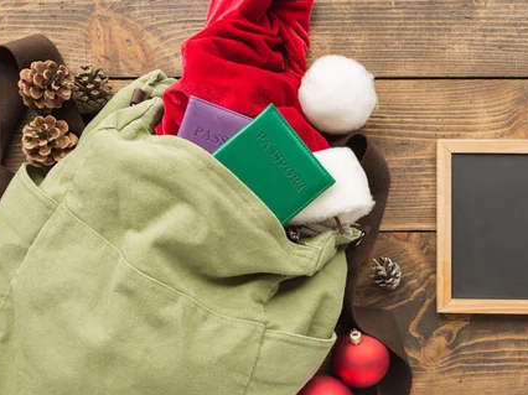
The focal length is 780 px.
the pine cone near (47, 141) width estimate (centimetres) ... 5
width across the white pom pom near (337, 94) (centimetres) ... 8
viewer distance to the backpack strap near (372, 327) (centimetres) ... 80
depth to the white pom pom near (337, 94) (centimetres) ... 75
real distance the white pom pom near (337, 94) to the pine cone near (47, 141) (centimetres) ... 29
